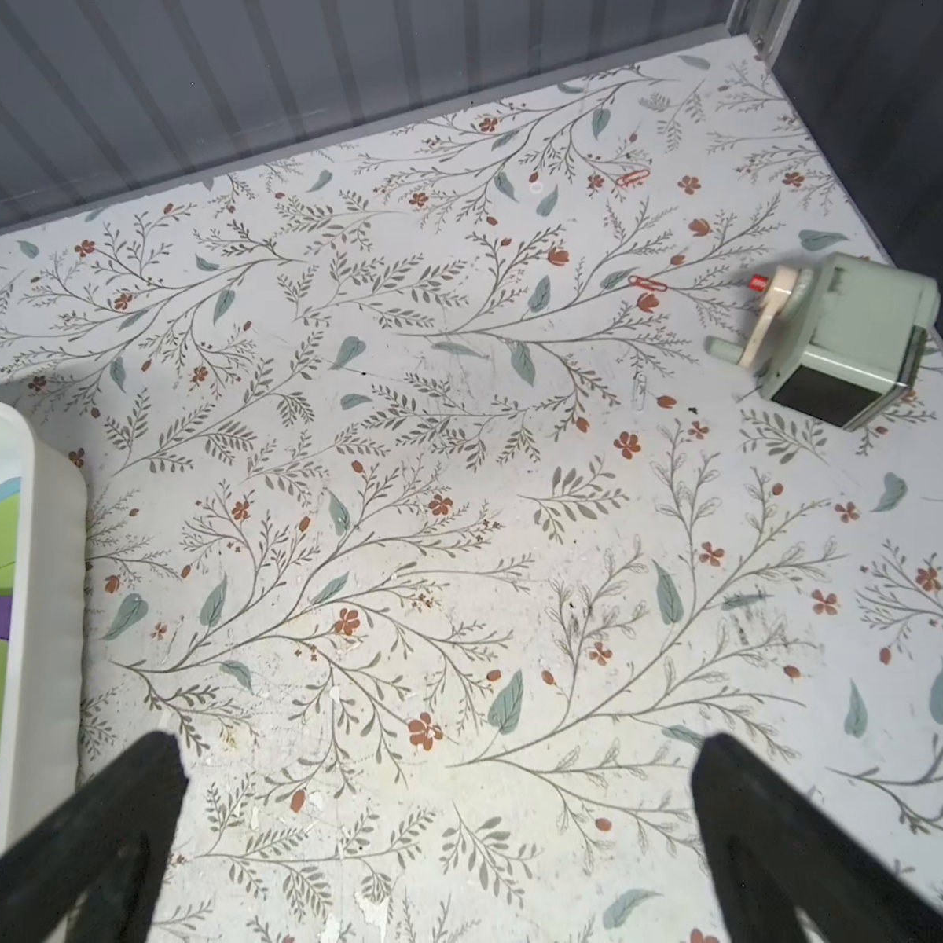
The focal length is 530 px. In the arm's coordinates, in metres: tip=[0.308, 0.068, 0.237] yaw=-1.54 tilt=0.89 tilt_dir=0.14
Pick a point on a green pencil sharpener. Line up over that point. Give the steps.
Green pencil sharpener: at (847, 339)
Going straight down, the gripper lands at: (495, 733)
Offset right in the image ≈ 0.204 m
Offset up in the image ≈ 0.189 m
Image right, in the arm's axes = (cos(yaw), sin(yaw)) = (cos(-1.54), sin(-1.54)) = (0.031, -1.000)
Image up, in the arm's axes = (-sin(yaw), cos(yaw)) = (1.000, 0.031)
Move = offset right · image right + offset up · image up = 0.204 · (0.031, -1.000) + 0.189 · (1.000, 0.031) = (0.195, -0.198) m
Target = tip + move = (0.308, 0.068) + (0.195, -0.198) = (0.503, -0.130) m
Length of the move = √(0.195² + (-0.198)²) = 0.278 m
Lined up already (within 0.02 m)? 0.278 ≥ 0.02, so no
